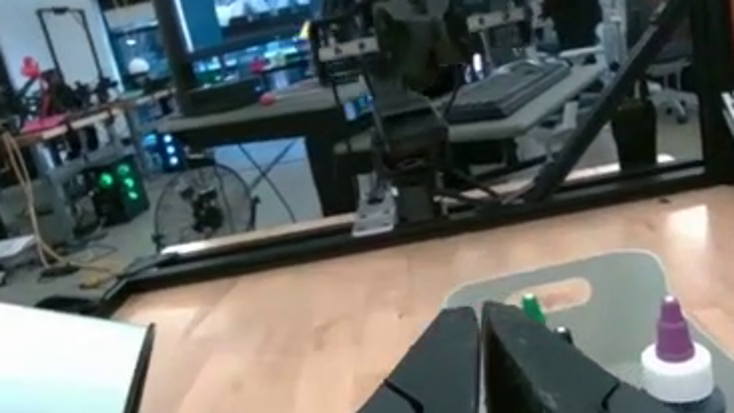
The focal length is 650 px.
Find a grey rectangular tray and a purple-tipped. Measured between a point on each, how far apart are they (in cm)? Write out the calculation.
Grey rectangular tray: at (622, 337), depth ≈ 43.7 cm
Purple-tipped: at (672, 323), depth ≈ 26.1 cm
Offset across the image ≈ 5.5 cm
Depth offset = 43.7 - 26.1 = 17.6 cm
Distance = √(offset across the image² + depth offset²) = √(5.5² + 17.6²) = 18.4 cm
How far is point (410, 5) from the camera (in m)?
0.52
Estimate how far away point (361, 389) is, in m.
0.48
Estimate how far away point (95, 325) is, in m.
0.33
